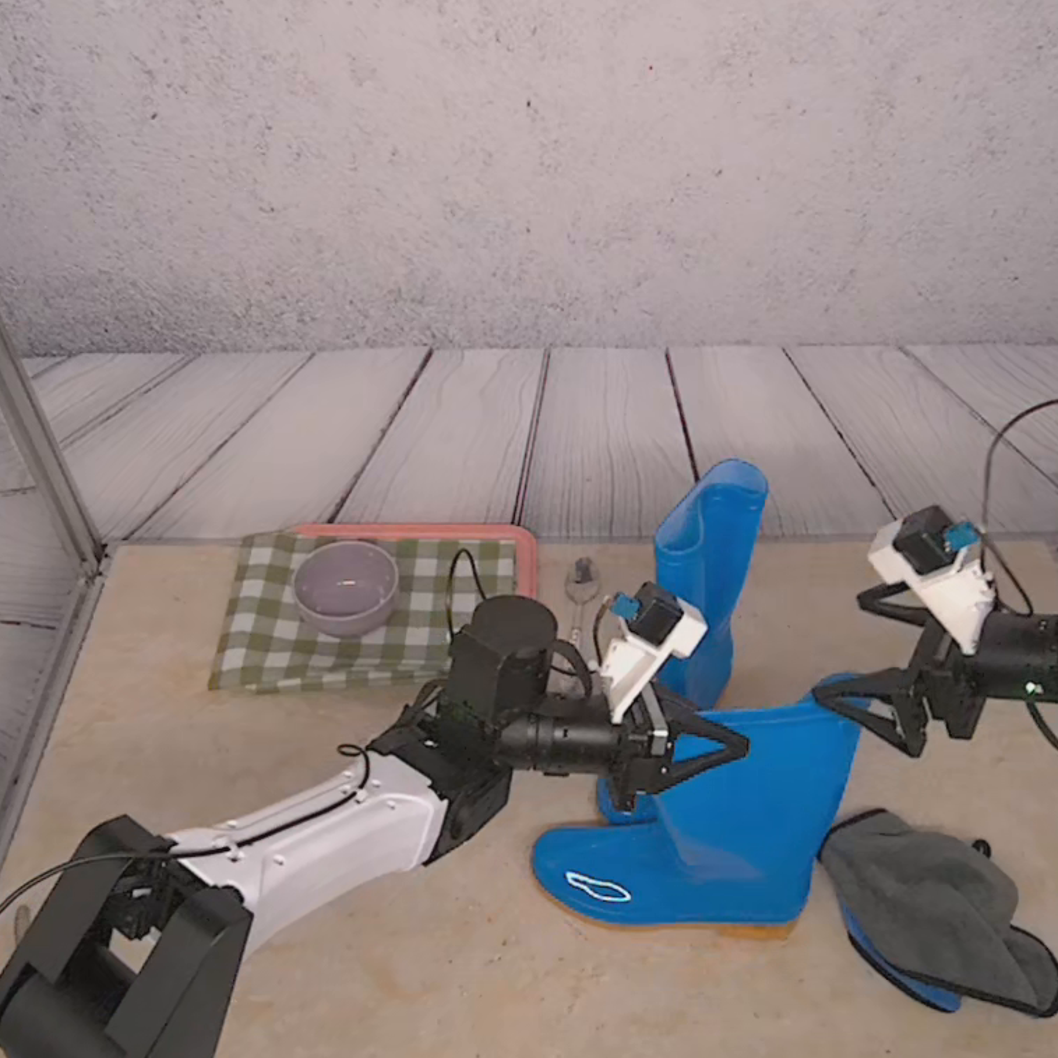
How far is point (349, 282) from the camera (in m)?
1.024
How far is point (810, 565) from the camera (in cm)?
121.2
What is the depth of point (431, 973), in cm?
91.0
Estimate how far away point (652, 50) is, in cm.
86.4
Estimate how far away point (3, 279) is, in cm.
101.2
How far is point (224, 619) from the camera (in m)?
1.158
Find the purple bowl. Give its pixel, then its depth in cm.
(338, 589), 114.2 cm
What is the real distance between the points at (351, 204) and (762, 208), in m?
0.377
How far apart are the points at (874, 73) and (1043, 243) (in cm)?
24.7
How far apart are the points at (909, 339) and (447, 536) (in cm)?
54.2
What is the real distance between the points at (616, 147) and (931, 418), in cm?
47.2
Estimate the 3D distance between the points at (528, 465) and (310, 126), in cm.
42.1
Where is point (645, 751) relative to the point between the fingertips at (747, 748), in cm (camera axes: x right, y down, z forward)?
-7.9, -0.5, -5.6
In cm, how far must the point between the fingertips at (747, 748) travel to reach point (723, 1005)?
26.3
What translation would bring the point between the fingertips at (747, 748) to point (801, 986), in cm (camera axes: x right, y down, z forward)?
7.6, 21.9, 14.2
